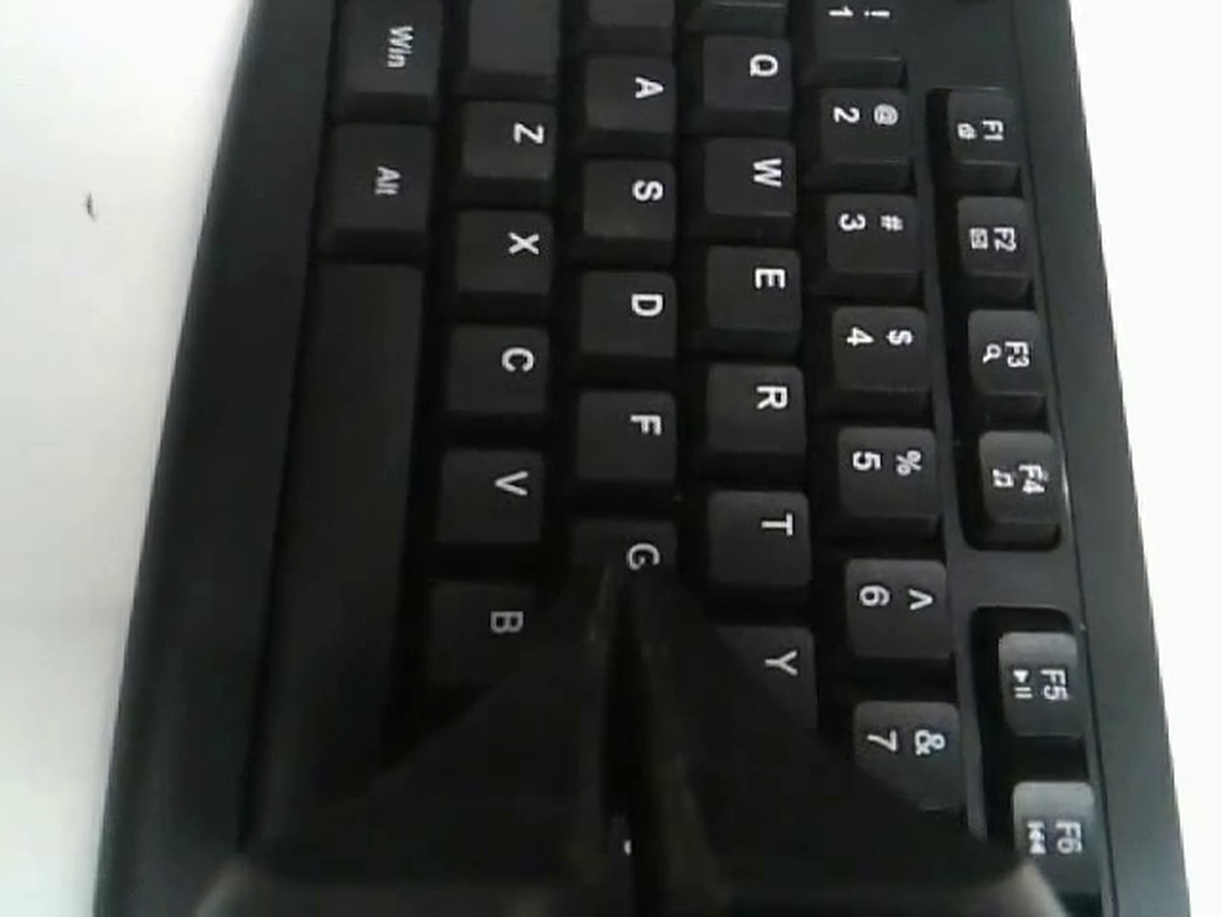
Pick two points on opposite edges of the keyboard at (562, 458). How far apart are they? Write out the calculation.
True size ≈ 14.4 cm
Opposite edges: (161, 458), (1127, 458)
Apparent size = 1127 - 161 = 966 px
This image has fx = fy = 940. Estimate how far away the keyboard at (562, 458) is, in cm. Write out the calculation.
Depth = focal length × true size / apparent size = 940 × 14.4 / 966 = 14.0 cm
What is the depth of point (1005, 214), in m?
0.148
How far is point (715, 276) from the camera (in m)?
0.143
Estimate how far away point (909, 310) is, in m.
0.143
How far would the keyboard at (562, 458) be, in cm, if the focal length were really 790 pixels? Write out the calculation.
Depth = focal length × true size / apparent size = 790 × 14.4 / 966 = 11.8 cm
